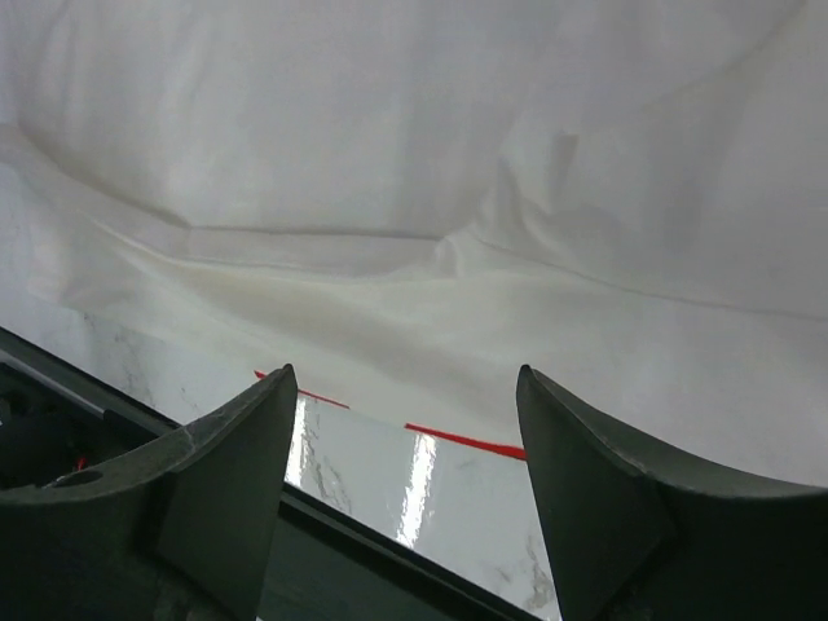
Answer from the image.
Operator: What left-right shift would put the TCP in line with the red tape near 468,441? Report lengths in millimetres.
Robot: right: 32
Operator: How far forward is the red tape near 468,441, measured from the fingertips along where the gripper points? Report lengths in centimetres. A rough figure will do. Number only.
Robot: 4
